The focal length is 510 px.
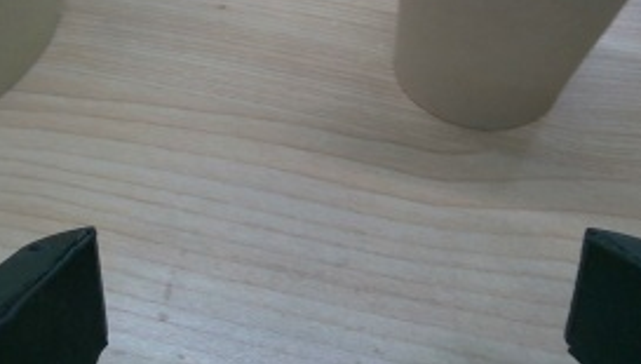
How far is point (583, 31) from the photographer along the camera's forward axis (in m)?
0.130

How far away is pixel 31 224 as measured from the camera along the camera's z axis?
135 mm

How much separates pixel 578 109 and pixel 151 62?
0.140m

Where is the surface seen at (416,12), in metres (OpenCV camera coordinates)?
(0.025, -0.045, 0.141)

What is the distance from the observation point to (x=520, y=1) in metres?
0.119

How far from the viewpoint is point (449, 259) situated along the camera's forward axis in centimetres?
13.4

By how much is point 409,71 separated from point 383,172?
0.034 metres

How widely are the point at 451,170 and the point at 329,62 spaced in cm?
5.7

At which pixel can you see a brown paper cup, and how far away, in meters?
(508,27), 0.126 meters

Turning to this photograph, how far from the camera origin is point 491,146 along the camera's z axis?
0.512ft

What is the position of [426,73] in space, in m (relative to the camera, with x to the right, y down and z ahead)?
(0.030, -0.031, 0.152)

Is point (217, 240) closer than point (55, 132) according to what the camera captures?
Yes

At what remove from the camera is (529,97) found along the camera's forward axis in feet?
0.489

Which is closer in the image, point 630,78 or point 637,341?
point 637,341

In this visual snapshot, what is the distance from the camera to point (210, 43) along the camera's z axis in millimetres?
180

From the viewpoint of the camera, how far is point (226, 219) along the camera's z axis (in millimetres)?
139

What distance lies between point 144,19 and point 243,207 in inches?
3.61

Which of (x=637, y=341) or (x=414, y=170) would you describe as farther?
(x=414, y=170)
